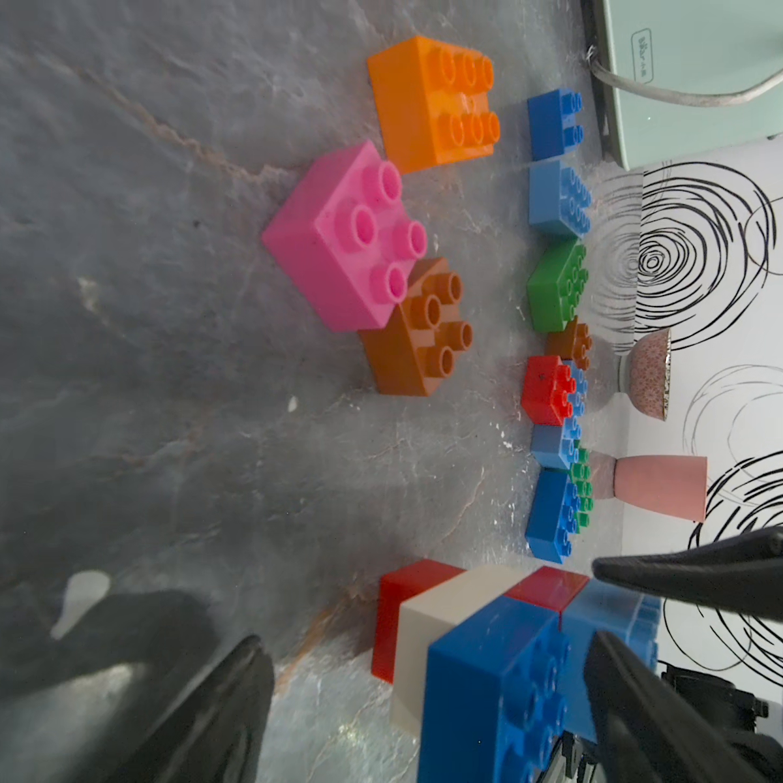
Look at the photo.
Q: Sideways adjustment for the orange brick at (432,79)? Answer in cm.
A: 0.2 centimetres right
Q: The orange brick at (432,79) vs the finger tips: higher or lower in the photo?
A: higher
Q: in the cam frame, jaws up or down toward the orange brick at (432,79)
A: up
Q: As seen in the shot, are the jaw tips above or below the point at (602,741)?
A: above
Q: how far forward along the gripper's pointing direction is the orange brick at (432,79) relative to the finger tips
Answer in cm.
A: 9.6 centimetres
